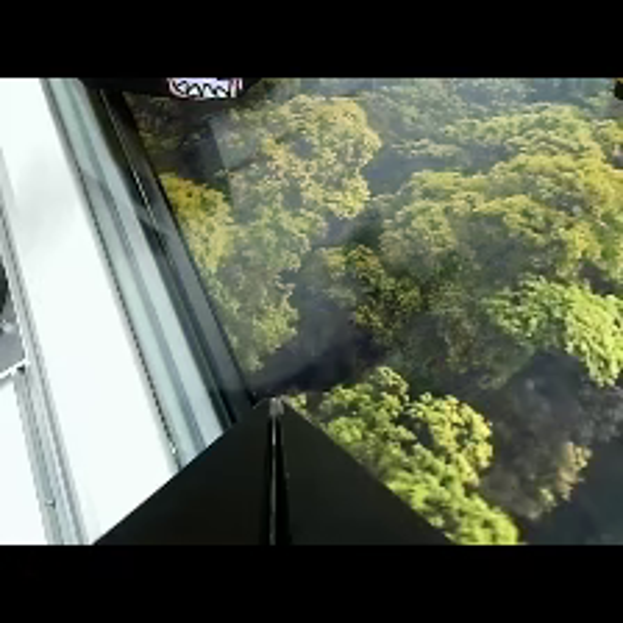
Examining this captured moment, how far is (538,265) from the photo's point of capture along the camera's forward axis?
0.388 meters

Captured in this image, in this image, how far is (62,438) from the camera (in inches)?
19.54

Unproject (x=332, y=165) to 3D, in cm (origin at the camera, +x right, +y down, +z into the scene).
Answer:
(4.8, -13.8, 48.9)

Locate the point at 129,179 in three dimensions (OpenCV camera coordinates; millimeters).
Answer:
(-129, -152, 584)

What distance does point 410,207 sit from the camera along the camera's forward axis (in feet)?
1.454

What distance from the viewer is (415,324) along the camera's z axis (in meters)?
0.406

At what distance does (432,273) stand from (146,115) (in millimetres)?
345

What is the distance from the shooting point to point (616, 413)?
33.9 centimetres

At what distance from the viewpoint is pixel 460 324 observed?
39.3 centimetres

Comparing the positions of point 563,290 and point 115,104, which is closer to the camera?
point 563,290

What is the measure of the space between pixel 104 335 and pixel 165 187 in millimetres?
142

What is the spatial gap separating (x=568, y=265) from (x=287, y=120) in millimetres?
260

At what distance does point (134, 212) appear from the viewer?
564mm

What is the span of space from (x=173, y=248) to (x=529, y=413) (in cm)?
30.5

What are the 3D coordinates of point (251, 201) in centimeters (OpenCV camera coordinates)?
(-1.5, -11.5, 51.0)

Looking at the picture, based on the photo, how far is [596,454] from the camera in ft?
1.100

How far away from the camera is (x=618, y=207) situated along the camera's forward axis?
38.5cm

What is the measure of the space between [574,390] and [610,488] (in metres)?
0.054

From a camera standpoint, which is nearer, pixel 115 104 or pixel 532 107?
pixel 532 107

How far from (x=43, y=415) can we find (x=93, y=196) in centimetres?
21.5

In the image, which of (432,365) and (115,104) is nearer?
(432,365)
